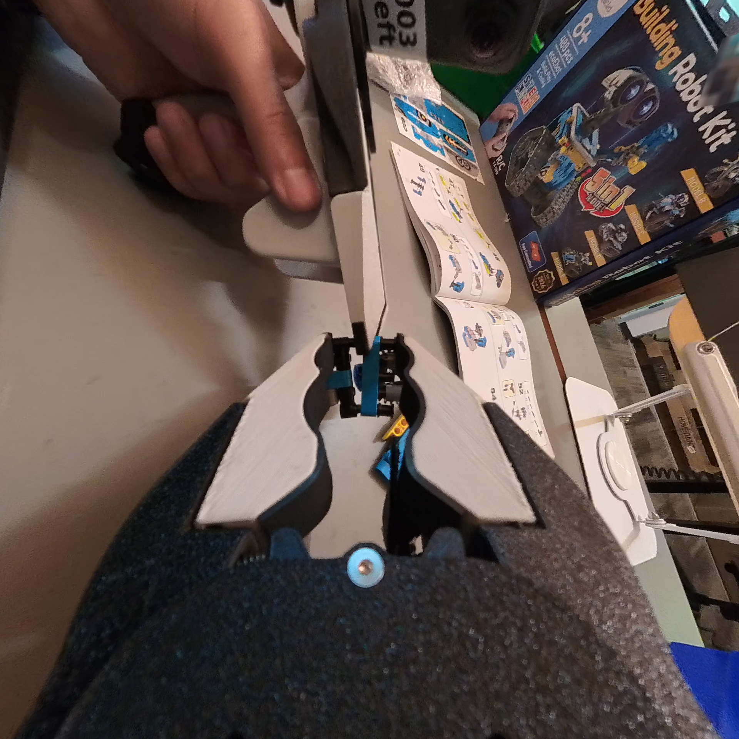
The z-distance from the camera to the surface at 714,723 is 26 cm.
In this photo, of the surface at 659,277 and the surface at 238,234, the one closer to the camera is the surface at 238,234.
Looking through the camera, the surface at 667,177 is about 31 cm away.
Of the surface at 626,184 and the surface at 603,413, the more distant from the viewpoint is the surface at 603,413.
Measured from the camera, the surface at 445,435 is 8 cm away.
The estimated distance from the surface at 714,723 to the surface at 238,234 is 54 cm.
